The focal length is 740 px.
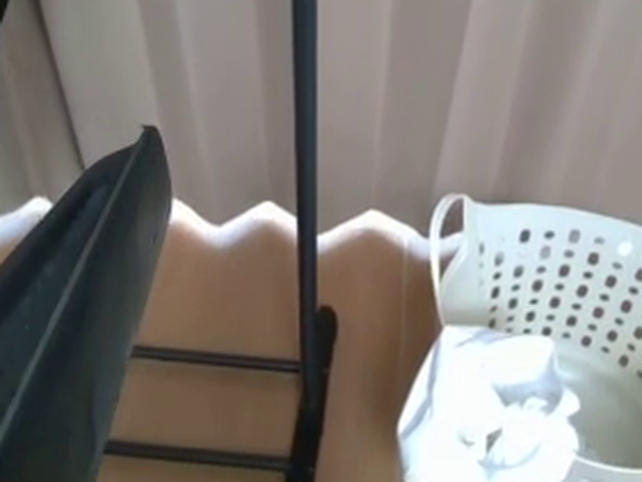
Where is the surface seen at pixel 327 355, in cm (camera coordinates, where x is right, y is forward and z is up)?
(1.4, 120.8, -18.4)

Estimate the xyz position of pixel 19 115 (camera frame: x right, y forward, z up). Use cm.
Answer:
(-48.8, 122.8, 20.6)

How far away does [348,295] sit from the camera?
1315 millimetres

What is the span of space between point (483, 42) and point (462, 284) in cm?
38.3

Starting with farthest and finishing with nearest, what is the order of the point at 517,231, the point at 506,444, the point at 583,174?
the point at 583,174
the point at 517,231
the point at 506,444

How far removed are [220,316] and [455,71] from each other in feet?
1.863

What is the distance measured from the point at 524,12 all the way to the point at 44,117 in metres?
0.788

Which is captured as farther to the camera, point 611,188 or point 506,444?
point 611,188

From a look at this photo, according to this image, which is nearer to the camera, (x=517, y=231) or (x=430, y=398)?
(x=430, y=398)

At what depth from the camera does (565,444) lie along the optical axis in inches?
30.39

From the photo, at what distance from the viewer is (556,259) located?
1.064 m

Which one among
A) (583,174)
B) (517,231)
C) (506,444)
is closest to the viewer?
(506,444)

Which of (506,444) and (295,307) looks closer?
(506,444)

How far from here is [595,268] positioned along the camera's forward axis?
106.0 cm

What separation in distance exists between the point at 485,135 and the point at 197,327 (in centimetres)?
58.6

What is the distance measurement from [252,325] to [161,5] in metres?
0.534

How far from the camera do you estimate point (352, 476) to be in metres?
1.075

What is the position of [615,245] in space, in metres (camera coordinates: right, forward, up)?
(0.426, 1.029, -0.007)

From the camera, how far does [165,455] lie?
109.5cm

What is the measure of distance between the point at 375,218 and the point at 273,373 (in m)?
0.363

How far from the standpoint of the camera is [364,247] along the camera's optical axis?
1.398 m

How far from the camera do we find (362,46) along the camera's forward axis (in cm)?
112.5

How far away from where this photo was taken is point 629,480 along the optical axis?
77.2 cm
